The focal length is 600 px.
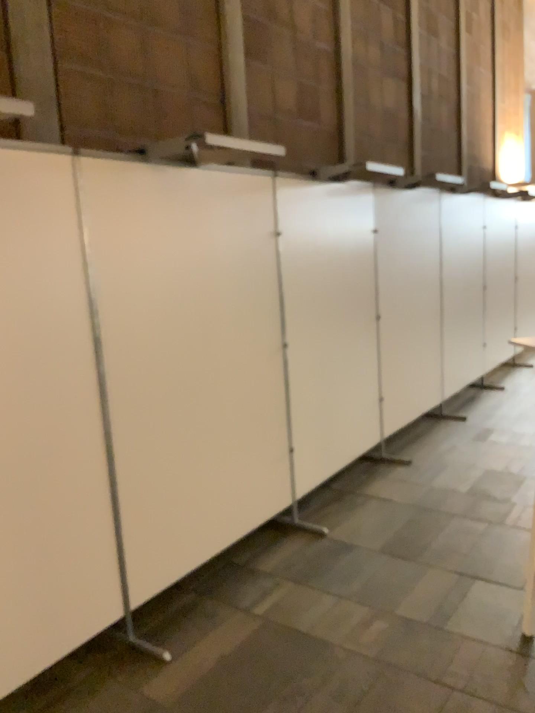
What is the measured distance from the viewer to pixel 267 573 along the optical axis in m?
2.89

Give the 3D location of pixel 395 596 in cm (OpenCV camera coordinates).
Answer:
(57, 110, 266)

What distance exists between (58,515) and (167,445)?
0.58 metres

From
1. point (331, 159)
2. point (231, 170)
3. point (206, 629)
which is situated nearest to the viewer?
point (206, 629)

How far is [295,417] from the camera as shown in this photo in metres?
3.41

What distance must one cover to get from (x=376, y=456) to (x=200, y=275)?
229 centimetres

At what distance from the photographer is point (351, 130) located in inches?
172

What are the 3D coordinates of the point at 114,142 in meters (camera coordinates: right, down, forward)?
(-0.66, -0.90, 2.61)

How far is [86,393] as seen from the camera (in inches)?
88.2

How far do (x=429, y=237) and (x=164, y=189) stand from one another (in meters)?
2.96

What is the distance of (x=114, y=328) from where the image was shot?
2342 mm

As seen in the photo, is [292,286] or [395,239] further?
[395,239]

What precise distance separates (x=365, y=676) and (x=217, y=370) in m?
1.41

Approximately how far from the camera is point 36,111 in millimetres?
2264

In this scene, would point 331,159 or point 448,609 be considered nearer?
point 448,609

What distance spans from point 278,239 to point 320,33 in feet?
5.56

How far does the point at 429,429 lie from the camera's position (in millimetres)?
4891

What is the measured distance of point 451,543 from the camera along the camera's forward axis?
122 inches

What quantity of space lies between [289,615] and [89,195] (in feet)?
6.23

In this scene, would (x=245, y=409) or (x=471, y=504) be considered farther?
(x=471, y=504)

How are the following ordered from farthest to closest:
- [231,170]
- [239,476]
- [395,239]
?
[395,239], [239,476], [231,170]

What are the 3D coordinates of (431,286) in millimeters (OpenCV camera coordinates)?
(1368, -511, 4961)

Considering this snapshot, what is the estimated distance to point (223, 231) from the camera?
2.85 metres
